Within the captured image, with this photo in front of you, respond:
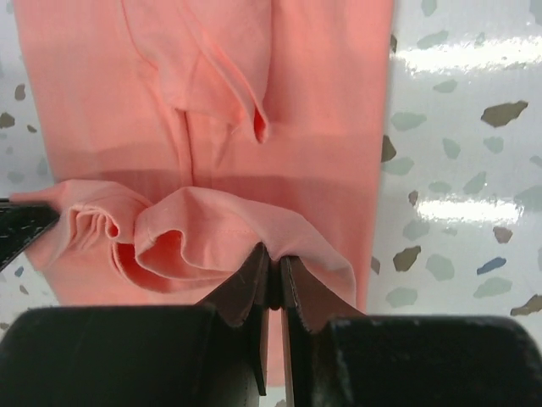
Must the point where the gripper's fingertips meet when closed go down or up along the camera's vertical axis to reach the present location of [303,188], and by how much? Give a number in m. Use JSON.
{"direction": "up", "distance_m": 0.030}

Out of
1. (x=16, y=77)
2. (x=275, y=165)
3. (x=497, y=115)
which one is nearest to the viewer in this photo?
(x=497, y=115)

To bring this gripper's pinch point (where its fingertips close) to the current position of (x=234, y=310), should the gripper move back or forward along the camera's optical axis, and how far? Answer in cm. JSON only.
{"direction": "back", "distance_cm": 7.5}

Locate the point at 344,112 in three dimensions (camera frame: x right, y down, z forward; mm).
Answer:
(36, -52, 180)

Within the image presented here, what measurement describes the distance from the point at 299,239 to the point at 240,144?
8.5 cm

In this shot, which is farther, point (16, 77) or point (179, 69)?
point (16, 77)

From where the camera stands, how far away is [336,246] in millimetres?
205

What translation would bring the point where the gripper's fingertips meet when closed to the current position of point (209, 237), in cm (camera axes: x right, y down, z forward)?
(-3.2, -0.3, 1.6)

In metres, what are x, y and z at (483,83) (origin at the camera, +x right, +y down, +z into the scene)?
(0.101, -0.061, 0.161)

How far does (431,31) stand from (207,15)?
0.353 feet

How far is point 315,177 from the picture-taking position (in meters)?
0.20

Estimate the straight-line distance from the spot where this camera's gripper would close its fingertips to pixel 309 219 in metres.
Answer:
0.06

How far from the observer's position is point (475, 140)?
6.71 inches

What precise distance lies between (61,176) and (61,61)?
0.08 meters

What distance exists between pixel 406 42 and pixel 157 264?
173mm

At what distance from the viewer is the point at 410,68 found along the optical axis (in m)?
0.17

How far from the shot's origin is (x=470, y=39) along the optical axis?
6.16 inches

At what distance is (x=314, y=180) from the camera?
0.647 feet

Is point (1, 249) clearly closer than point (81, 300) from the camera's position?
Yes

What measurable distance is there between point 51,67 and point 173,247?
14.7 centimetres

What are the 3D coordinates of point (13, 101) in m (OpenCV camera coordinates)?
(-0.192, -0.078, 0.238)

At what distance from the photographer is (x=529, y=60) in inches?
6.03

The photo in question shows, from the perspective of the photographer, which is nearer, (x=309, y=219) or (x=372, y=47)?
(x=372, y=47)

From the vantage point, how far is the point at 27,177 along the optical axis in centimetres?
26.0

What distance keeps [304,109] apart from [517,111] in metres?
0.11

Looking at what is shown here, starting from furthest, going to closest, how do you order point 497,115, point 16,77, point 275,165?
point 16,77, point 275,165, point 497,115

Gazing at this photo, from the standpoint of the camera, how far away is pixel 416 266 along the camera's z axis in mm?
202
